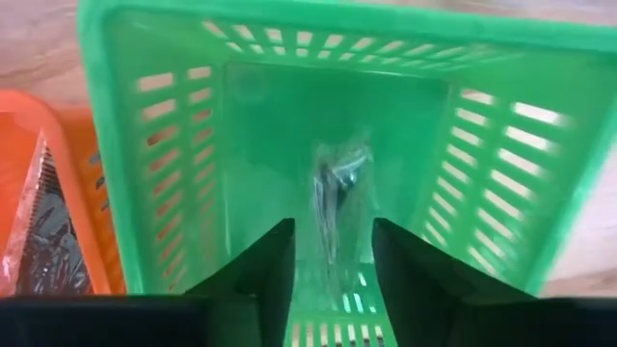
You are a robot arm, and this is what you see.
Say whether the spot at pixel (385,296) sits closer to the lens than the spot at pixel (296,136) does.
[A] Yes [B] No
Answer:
A
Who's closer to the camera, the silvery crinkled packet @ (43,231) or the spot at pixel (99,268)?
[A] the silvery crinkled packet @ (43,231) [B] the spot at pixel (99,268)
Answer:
B
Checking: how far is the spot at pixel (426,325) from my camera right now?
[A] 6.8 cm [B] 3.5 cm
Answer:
A
